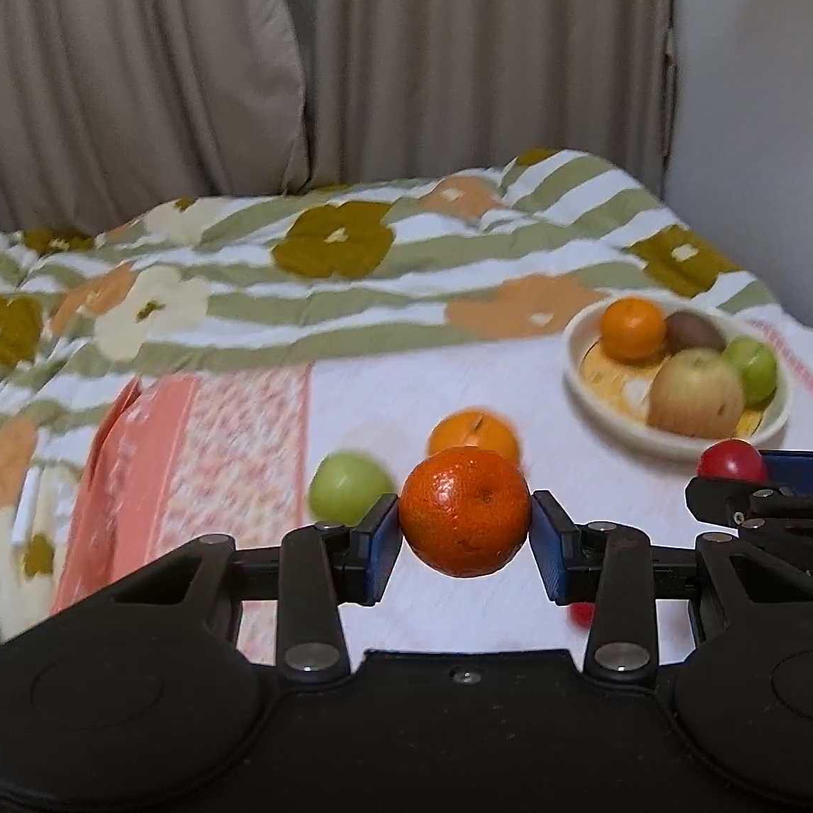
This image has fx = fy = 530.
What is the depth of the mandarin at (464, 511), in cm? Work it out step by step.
True size ≈ 3.6 cm
Opposite edges: (464, 447), (464, 578)
Size in the image = 578 − 447 = 131 px
Depth = focal length × true size / size in the image = 530 × 3.6 / 131 = 14.6 cm
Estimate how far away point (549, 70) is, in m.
1.253
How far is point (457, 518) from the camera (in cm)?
13.3
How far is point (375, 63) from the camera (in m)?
1.149
